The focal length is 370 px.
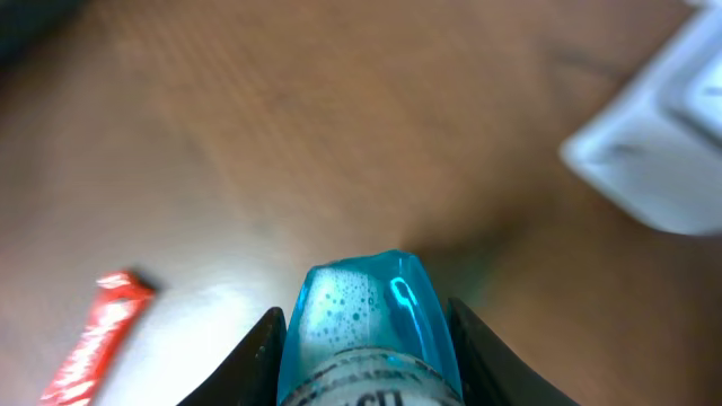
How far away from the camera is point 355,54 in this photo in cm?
27.6

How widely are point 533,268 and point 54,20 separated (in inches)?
16.42

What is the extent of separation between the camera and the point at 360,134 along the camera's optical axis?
267mm

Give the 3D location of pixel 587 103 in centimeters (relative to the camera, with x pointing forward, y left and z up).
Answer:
(25.7, -16.2, 6.9)

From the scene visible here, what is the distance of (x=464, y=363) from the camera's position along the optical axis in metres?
0.078

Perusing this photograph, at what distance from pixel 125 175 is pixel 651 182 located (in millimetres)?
353

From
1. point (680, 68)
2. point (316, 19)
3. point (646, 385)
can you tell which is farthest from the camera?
point (316, 19)

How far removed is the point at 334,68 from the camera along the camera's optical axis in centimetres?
27.6

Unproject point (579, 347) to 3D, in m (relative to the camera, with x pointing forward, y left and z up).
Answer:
(0.235, -0.143, -0.095)

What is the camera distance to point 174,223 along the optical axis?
268 mm

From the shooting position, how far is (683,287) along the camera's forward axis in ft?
0.773

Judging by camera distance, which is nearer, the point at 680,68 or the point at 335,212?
the point at 680,68

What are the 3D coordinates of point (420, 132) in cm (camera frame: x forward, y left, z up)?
(26.4, -4.5, 4.9)

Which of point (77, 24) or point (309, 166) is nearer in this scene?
point (309, 166)

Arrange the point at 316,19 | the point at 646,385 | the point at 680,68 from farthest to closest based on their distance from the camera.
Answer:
the point at 316,19 > the point at 646,385 > the point at 680,68

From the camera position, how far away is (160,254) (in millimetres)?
265

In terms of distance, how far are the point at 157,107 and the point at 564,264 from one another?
1.043 feet

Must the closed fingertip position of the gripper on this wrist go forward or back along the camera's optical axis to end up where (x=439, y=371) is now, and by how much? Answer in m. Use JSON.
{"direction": "back", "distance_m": 0.020}

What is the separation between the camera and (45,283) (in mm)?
269

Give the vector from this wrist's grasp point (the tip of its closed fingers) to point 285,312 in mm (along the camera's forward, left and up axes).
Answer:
(157, 49, -42)

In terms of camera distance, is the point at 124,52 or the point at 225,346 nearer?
the point at 225,346

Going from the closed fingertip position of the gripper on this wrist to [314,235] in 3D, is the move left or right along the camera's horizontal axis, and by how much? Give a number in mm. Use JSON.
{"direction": "left", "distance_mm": 30}

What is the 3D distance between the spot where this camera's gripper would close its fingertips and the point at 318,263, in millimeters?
163

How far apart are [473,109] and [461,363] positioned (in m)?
0.218

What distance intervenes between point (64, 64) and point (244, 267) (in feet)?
0.743

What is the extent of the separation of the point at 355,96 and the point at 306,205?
0.089 meters

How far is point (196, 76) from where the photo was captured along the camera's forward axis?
284 mm
